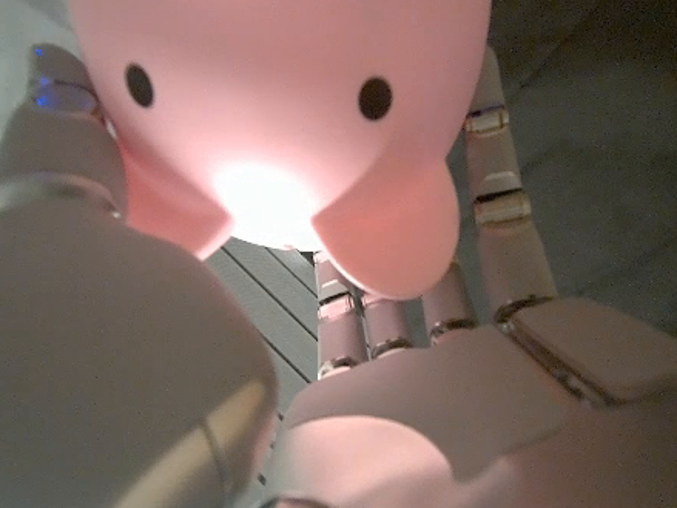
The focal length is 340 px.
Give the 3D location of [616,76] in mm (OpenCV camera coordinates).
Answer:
(360, -210, 451)

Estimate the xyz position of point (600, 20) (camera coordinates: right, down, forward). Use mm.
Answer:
(329, -267, 439)

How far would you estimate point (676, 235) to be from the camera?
0.484 m

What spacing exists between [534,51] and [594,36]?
0.067m

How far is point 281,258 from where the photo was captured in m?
1.619

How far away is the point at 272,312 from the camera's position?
1555 millimetres

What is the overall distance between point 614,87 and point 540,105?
84mm

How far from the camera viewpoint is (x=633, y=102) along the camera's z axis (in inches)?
17.82

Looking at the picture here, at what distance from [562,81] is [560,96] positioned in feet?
0.058

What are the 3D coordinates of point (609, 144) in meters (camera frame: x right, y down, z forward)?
(0.377, -0.139, 0.479)

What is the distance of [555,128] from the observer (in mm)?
500

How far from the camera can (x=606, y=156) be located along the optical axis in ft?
1.592

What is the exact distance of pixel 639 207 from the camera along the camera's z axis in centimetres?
49.0

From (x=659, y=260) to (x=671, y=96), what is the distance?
210mm

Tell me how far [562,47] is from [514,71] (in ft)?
0.193

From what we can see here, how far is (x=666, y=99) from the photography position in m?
0.438

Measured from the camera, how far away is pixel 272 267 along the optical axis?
160.5cm
